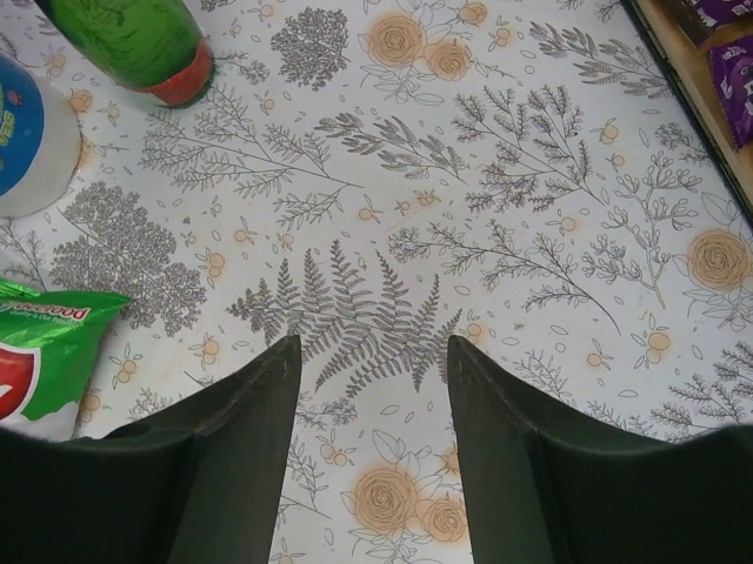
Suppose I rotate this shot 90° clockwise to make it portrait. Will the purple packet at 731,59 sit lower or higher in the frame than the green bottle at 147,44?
lower
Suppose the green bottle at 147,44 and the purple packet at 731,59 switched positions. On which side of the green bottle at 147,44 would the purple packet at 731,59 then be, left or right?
left
